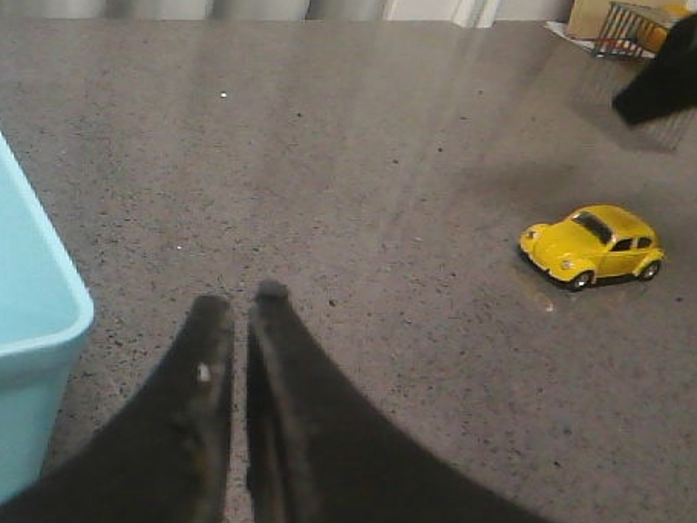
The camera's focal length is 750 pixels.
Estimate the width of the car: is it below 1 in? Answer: no
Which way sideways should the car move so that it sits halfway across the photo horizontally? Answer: left
